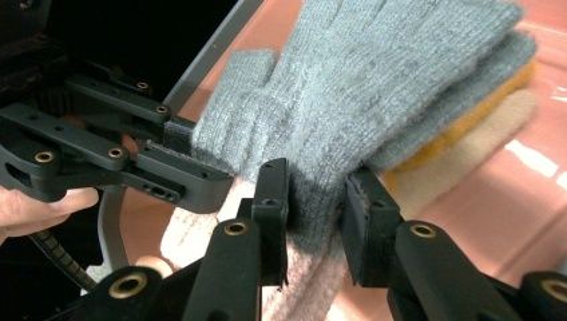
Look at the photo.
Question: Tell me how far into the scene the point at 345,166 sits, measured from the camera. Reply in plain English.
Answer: Maybe 3.5 inches.

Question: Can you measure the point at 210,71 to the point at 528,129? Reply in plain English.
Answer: I get 7.2 inches.

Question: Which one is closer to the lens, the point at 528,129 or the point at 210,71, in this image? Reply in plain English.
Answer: The point at 528,129 is the nearer one.

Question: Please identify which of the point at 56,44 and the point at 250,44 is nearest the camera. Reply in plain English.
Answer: The point at 56,44 is closer to the camera.

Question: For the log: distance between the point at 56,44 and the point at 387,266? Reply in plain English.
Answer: They're about 7.1 inches apart.

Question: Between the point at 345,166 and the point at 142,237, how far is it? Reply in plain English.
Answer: The distance is about 6.4 inches.

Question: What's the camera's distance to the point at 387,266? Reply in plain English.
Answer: That's 2.9 inches.

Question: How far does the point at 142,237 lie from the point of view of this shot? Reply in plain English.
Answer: About 7.7 inches from the camera.

